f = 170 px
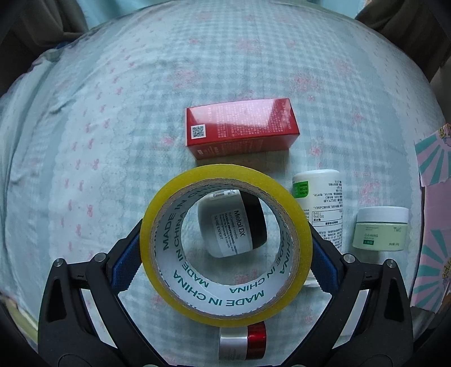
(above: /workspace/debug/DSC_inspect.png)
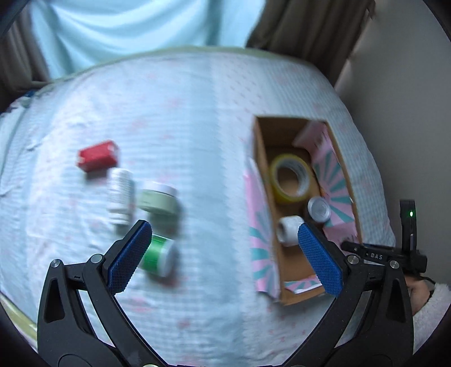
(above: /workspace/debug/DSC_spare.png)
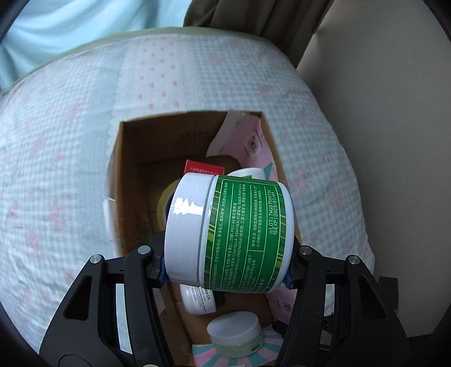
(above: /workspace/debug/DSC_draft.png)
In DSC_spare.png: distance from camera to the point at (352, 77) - 57.8 centimetres
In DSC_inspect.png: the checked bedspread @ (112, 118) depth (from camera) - 20.7 centimetres
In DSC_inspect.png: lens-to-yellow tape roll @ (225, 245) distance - 12.4 centimetres
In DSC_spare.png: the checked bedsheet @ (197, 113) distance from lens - 42.6 centimetres
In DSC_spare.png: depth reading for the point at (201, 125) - 41.2 centimetres
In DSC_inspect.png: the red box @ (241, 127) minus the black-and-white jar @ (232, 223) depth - 3.0 centimetres
